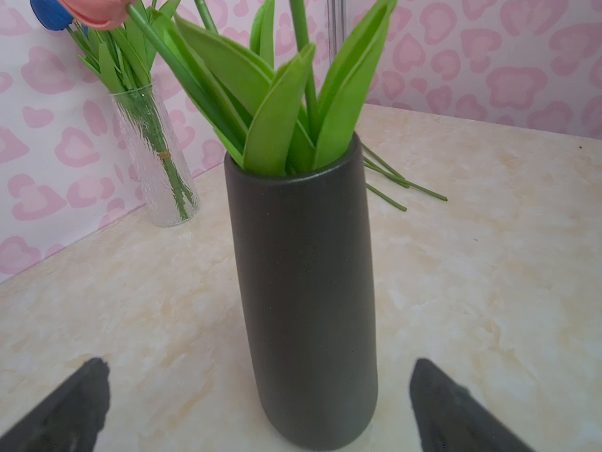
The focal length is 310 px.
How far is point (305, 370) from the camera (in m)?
0.184
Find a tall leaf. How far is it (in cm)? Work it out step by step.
Location: (275, 121)
Endpoints: (261, 174), (290, 60)
Span in pixels = sqrt((290 - 261)**2 + (174 - 60)**2) = 118 px
True span ~ 4.7 cm
Distance = focal length * true span / span in pixels = 310 * 4.7 / 118 = 12.3 cm
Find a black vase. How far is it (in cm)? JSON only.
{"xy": [300, 221], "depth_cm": 13.9}
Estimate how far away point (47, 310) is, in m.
0.403
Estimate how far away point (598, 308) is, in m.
0.279
